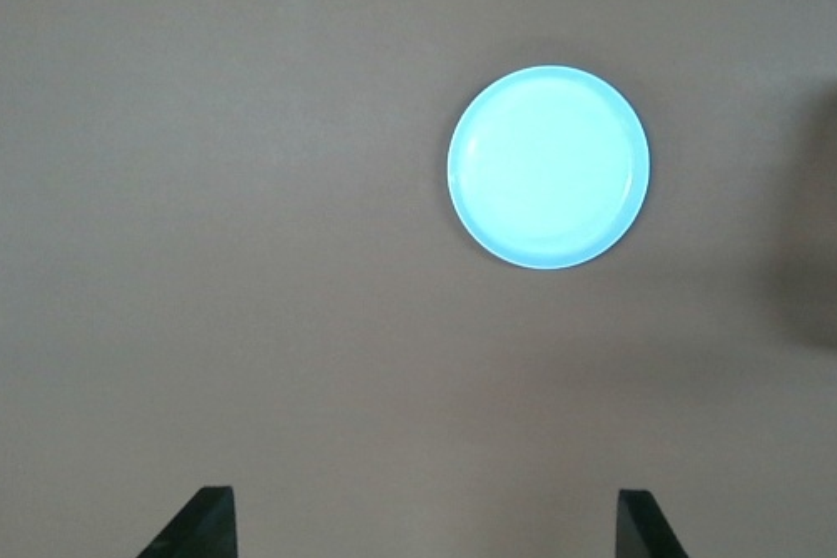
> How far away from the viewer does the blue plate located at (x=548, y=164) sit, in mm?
Approximately 608 mm.
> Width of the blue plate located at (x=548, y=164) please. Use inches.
My estimate is 7.3 in.
